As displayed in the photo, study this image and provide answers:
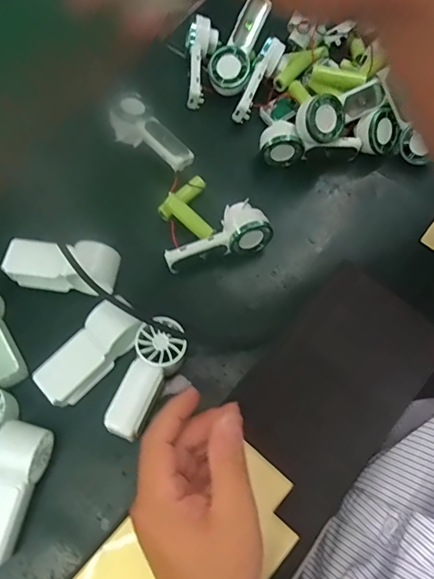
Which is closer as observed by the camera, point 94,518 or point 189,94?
point 94,518

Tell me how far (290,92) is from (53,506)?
0.43 metres

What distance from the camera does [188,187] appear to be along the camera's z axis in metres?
0.42

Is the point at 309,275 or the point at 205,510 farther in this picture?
the point at 309,275

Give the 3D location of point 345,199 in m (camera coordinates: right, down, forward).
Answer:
(0.121, -0.084, 0.440)

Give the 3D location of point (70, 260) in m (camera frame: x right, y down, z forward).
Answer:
(-0.110, -0.022, 0.342)

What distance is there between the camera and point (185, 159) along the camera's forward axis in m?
0.42

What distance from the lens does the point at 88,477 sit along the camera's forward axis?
33.8cm

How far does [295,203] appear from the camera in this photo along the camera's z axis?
43.8 cm

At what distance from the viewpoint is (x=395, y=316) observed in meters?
0.39

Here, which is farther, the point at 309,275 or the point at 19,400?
the point at 309,275

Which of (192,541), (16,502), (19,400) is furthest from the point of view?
(19,400)

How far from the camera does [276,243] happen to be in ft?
1.39

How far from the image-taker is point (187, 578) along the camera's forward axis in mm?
244

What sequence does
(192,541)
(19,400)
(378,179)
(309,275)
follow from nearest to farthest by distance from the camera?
(192,541), (19,400), (309,275), (378,179)

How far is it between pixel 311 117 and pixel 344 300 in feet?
0.52

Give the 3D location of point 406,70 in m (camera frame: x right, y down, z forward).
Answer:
(0.096, -0.111, 0.242)

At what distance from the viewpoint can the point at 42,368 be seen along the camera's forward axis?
344 millimetres

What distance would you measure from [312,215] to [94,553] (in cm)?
33.4

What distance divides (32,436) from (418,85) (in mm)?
328

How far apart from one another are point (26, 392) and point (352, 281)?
28.8 centimetres

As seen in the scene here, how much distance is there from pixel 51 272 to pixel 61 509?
0.18 m

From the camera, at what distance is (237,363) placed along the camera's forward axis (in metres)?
0.38
